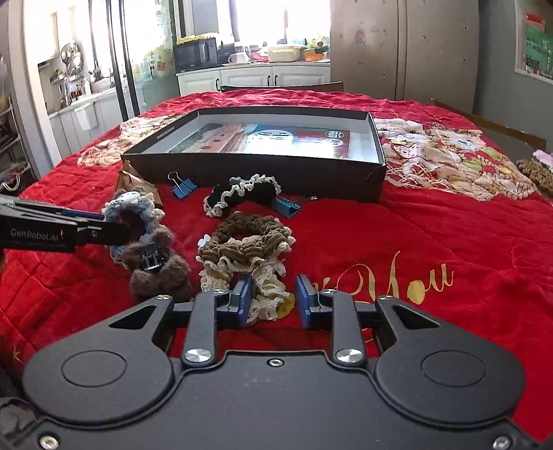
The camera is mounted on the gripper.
Q1. what's the real distance the blue binder clip at (182, 189) to the open black box at (277, 173)
A1. 10.8cm

Q2. what's the real distance the teal binder clip at (287, 207) to the book at (277, 138)
A2. 18.3cm

Q3. what's the real distance the brown-and-cream crocheted scrunchie at (245, 256) to the spot at (67, 279)
A3. 18.2cm

Q4. what's the real distance the spot at (202, 208) to the spot at (131, 163)
A4. 13.8cm

